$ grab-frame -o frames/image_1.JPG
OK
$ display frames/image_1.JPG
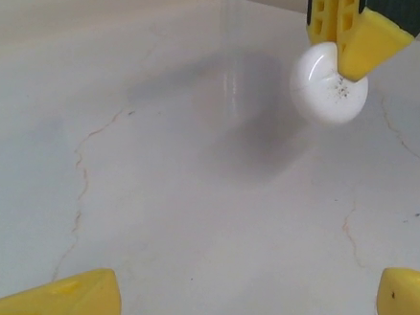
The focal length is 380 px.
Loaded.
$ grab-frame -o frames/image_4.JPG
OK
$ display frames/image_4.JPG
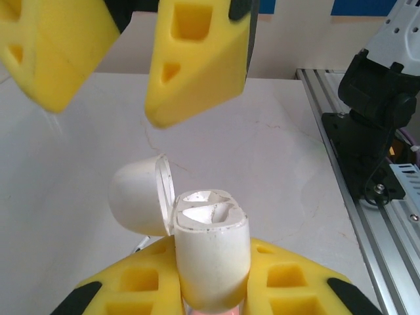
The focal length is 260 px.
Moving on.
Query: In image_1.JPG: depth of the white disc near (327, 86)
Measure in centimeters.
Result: 20.4
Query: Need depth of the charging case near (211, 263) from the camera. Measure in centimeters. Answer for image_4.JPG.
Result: 6.0
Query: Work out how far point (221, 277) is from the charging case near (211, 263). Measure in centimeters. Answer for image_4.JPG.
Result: 0.5
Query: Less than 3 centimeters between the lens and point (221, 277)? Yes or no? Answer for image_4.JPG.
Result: No.
